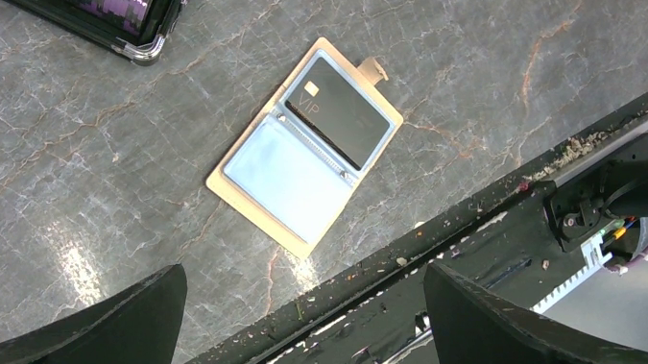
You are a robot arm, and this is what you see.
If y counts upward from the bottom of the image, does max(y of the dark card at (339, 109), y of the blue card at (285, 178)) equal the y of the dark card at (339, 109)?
yes

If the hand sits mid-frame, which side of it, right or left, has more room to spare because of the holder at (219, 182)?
right

